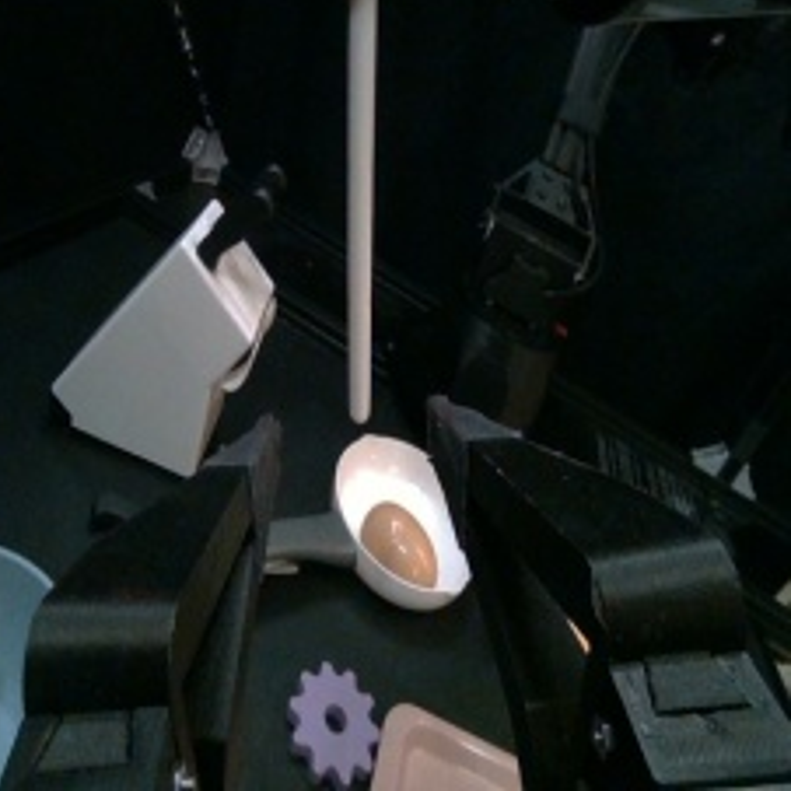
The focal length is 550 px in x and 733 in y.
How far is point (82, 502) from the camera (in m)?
0.374
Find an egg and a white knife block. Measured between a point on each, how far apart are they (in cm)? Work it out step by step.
Egg: pixel (393, 526), depth ≈ 41.1 cm
White knife block: pixel (166, 334), depth ≈ 38.2 cm
Gap across the image ≈ 19.4 cm
Depth gap = 41.1 - 38.2 = 2.9 cm
Distance = sqrt(gap across the image^2 + depth gap^2) = sqrt(19.4^2 + 2.9^2) = 19.6 cm
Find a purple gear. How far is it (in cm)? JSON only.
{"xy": [334, 722], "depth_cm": 33.0}
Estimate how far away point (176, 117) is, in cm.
71.7
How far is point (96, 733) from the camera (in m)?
0.068
